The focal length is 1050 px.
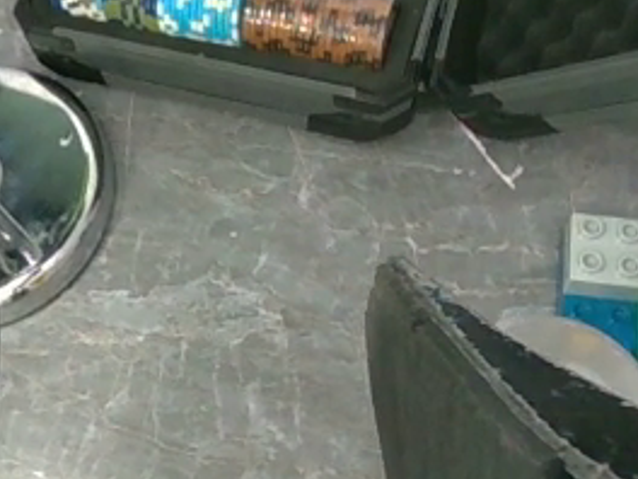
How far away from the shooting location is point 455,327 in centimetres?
11.5

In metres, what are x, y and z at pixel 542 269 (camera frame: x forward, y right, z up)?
(0.505, 0.102, -0.013)

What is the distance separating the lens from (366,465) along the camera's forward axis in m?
0.474

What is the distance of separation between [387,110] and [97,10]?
0.152m

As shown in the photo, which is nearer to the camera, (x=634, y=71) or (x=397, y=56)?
(x=634, y=71)

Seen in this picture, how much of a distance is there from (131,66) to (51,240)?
3.78 inches

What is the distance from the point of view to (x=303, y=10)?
0.488m

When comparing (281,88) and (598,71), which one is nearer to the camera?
(598,71)

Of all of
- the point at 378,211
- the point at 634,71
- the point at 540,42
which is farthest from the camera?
the point at 378,211

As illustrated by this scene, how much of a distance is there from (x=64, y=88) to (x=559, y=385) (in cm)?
47.0

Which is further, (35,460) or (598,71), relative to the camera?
(35,460)

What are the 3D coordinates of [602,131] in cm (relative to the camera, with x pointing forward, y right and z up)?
(53.2, 13.8, 5.4)

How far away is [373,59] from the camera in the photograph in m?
0.485

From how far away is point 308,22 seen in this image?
0.487m

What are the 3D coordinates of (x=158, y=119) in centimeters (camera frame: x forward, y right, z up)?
(54.5, -8.6, 6.4)

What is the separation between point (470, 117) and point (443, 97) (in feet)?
0.050

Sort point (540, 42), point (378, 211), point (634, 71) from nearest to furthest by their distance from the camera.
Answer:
point (634, 71) → point (540, 42) → point (378, 211)

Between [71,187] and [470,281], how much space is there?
0.199m

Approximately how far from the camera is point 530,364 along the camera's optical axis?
0.106 m

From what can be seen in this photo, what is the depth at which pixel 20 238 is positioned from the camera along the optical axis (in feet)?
1.649

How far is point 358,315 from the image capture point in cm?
50.0

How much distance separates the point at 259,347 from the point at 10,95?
18.7 centimetres

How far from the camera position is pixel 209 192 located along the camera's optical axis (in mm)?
528
